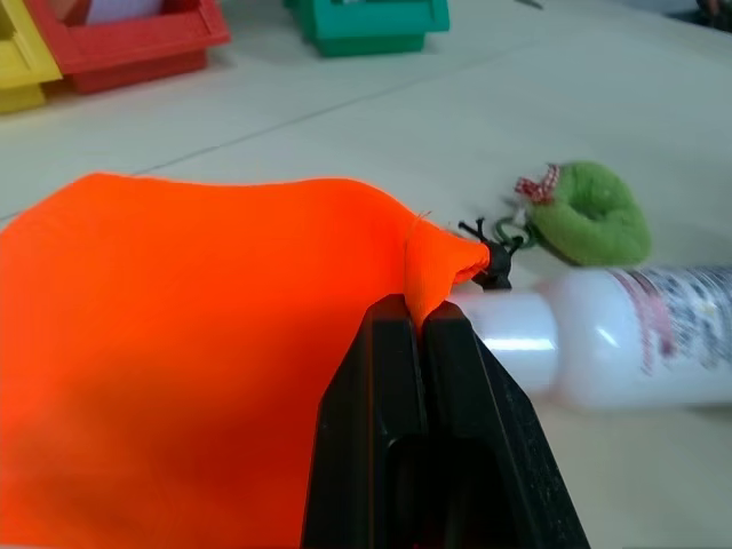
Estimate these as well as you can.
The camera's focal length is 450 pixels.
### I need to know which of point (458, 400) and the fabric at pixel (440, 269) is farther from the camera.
fabric at pixel (440, 269)

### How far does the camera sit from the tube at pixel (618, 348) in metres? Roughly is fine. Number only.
0.13

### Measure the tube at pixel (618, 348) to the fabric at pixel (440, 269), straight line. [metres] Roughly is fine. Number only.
0.07

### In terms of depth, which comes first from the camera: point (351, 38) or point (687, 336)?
point (687, 336)

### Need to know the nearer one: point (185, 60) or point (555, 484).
point (555, 484)

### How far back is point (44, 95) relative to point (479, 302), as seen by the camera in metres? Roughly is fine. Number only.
0.18

